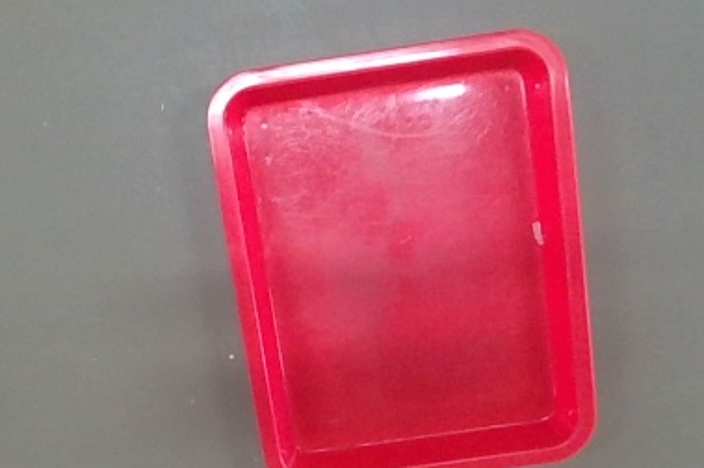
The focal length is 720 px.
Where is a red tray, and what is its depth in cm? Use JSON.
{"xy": [398, 186], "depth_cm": 56.0}
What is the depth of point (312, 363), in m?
0.587
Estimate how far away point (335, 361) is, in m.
0.586
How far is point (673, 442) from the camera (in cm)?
59.4
